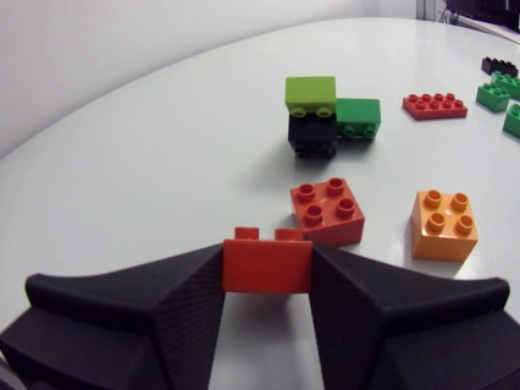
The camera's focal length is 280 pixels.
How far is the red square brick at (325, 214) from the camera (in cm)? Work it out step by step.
Real size ≈ 3.1 cm
Opposite edges: (296, 221), (359, 207)
Size in pixels = √((359 − 296)² + (221 − 207)²) = 65 px
Depth = focal length × real size ÷ size in pixels = 280 × 3.1 ÷ 65 = 13.4 cm
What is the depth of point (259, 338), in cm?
10.5
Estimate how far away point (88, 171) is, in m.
0.237
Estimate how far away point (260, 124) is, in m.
0.251
